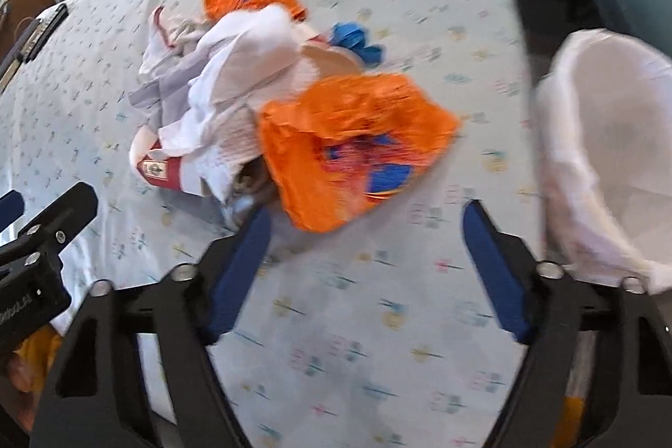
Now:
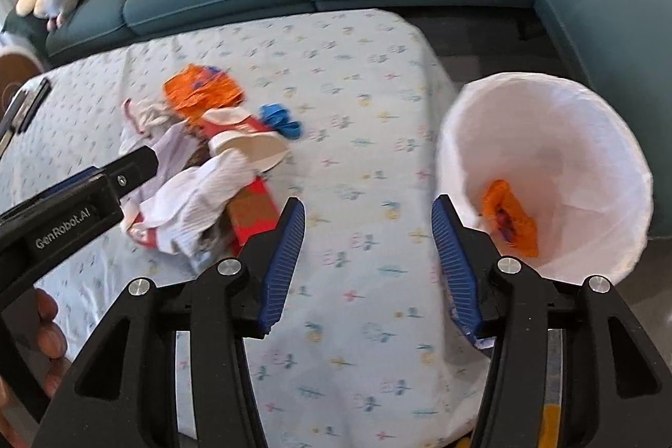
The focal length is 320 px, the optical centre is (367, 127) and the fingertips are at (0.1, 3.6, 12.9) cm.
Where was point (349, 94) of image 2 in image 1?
[437, 25]
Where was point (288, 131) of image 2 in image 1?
[367, 55]
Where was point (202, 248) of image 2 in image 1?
[238, 188]
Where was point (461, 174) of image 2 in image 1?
[578, 125]
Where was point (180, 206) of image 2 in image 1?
[216, 127]
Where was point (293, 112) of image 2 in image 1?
[372, 35]
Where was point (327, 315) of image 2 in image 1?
[413, 290]
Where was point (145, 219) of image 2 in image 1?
[165, 147]
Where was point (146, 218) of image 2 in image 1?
[167, 146]
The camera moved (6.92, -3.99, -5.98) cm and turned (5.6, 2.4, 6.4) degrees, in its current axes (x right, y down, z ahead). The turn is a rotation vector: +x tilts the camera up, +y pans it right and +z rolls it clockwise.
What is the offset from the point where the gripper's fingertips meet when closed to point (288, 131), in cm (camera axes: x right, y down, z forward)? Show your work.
Same point in image 1: (367, 55)
Lens distortion: small
Corrected for the turn = (367, 55) rotated by (-5.6, -2.4, -6.4) degrees = (348, 88)
Parallax in x = 348 - 288 = 60 px
Pixels from centre = 348 - 367 = -19 px
Depth = (focal length * move right - pixels from centre * move ahead) / parallax = (320 * 6.92 - (-19) * (-5.98)) / 60 = (2214.4 - 113.62) / 60 = 2100.78 / 60 = 35.0 cm
Right of the camera ≈ -8.9 cm
Down from the camera ≈ 0.5 cm
Offset = (right, down, depth) - fingertips = (-8.9, 0.5, 35.0) - (0.1, 3.6, 12.9) = (-9.0, -3.1, 22.1) cm
Between the fingers? no
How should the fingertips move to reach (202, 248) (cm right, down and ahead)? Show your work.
Same point in image 1: (238, 188)
Lens distortion: too large to triangulate
Depth ≈ 23.6 cm
Right of the camera ≈ -14.4 cm
Down from the camera ≈ 10.5 cm
Offset = (right, down, depth) - fingertips = (-14.4, 10.5, 23.6) - (0.1, 3.6, 12.9) = (-14.5, 6.9, 10.7) cm
Between the fingers? no
